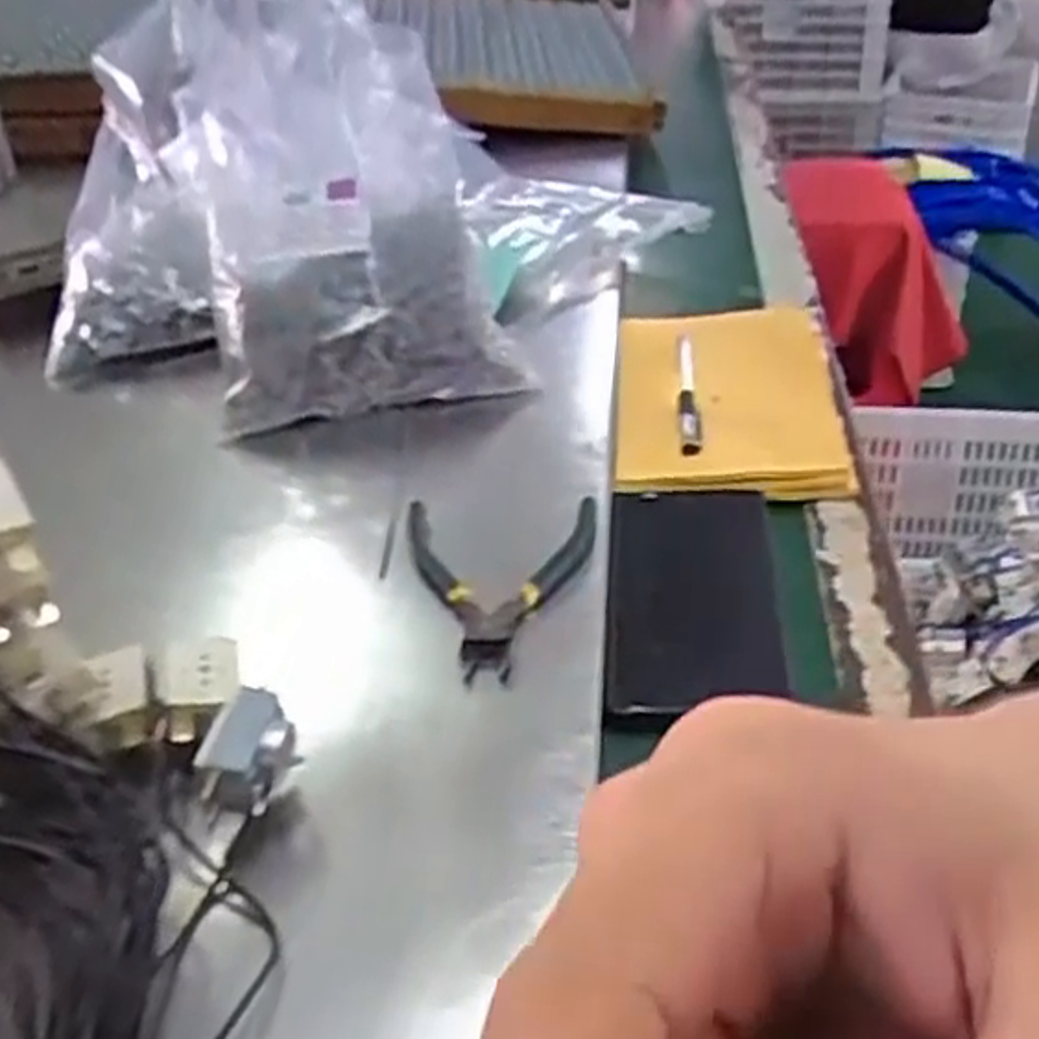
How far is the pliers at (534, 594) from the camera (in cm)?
53.0
